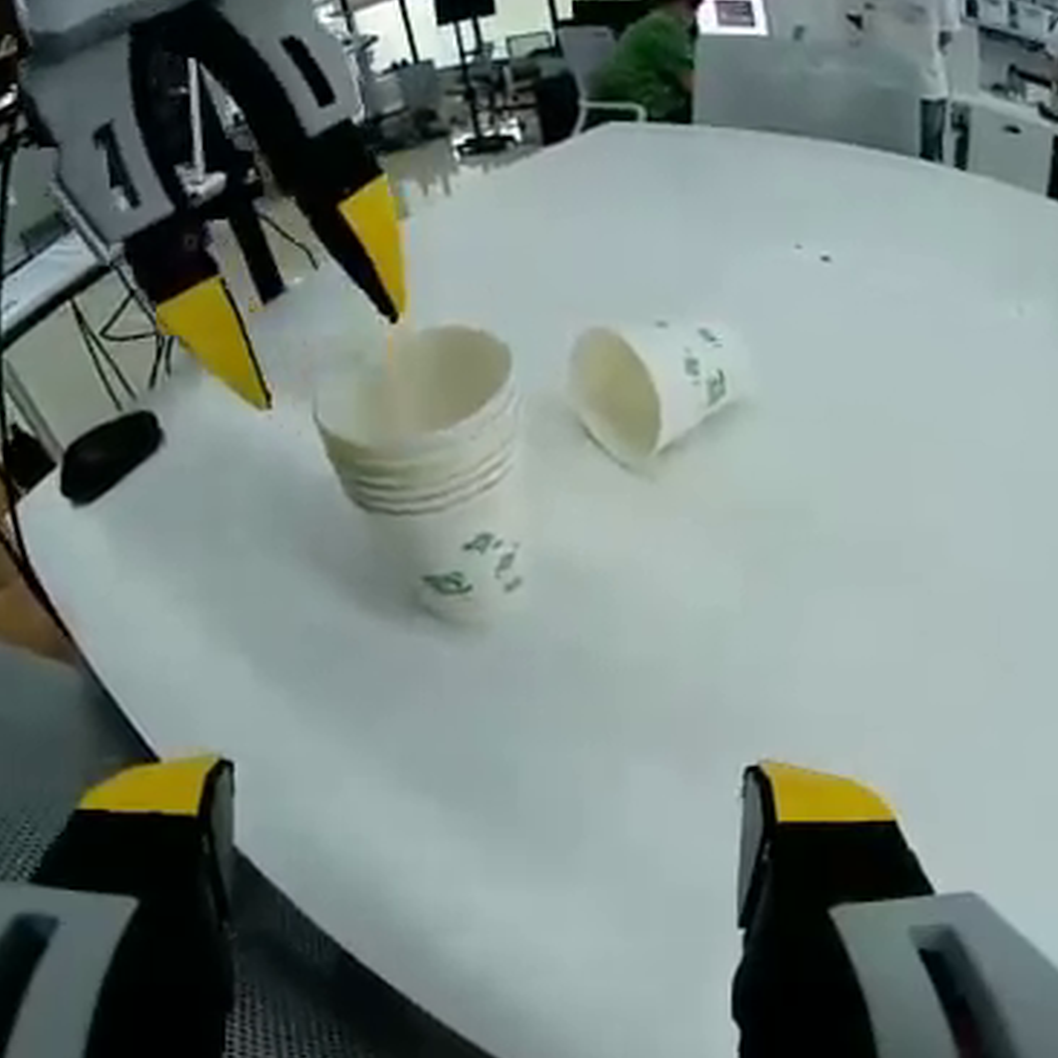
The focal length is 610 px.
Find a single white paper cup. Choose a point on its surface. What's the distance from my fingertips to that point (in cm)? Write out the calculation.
Where the fingertips would meet: at (532, 719), depth ≈ 12.8 cm
Single white paper cup: at (654, 383), depth ≈ 28.8 cm
Forward = object depth - fingertip depth = 28.8 - 12.8 = 16.0 cm
Right of the fingertips ≈ 7.4 cm
Down from the fingertips ≈ -9.9 cm
Straight-line distance = √(forward² + right² + down²) = √(16.0² + 7.4² + (-9.9)²) = 20.2 cm
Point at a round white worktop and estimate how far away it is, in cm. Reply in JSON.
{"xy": [946, 576], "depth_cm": 22.5}
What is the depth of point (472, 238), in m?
0.641
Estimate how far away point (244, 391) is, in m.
0.183
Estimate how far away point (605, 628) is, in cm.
25.1
